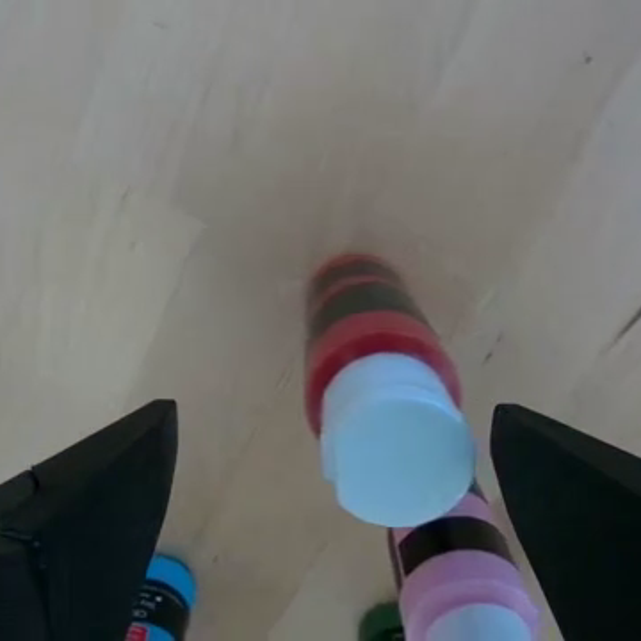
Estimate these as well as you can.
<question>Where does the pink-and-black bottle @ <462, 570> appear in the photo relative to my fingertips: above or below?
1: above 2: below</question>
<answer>2</answer>
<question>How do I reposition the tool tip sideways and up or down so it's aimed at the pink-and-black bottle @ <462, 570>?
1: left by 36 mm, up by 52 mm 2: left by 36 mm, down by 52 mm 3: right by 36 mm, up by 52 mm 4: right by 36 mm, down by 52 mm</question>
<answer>4</answer>
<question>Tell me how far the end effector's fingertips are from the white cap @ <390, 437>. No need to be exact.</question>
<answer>13 mm</answer>
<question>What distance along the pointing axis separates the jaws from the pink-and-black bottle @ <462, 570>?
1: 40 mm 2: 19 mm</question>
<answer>2</answer>
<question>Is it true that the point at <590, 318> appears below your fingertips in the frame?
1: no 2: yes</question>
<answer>1</answer>
